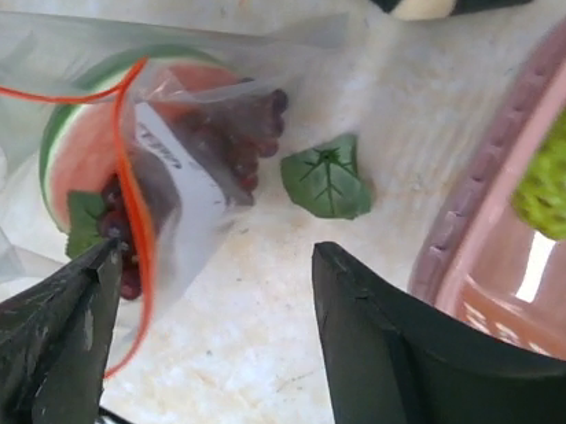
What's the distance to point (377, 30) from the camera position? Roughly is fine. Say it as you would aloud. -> thirty-eight centimetres
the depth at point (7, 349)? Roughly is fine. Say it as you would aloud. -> seven centimetres
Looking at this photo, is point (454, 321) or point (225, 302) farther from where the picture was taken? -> point (225, 302)
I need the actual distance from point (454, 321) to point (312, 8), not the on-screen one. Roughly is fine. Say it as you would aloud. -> thirty-four centimetres
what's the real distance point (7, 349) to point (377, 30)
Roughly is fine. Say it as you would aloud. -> thirty-five centimetres
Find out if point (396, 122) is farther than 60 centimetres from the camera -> nope
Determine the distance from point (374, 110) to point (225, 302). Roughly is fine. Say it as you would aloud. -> eighteen centimetres
